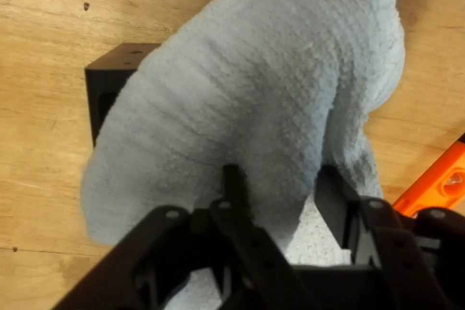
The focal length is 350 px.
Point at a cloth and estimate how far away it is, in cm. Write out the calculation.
Pixel: (256, 90)
Opposite edges: (120, 92), (367, 117)
Size in the image = √((367 − 120)² + (117 − 92)²) = 248 px
Real size ≈ 10.0 cm
Distance from the camera = focal length × real size ÷ size in the image = 350 × 10.0 ÷ 248 = 14.1 cm
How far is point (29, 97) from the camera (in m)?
0.284
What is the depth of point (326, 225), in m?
0.166
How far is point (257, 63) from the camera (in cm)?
12.6
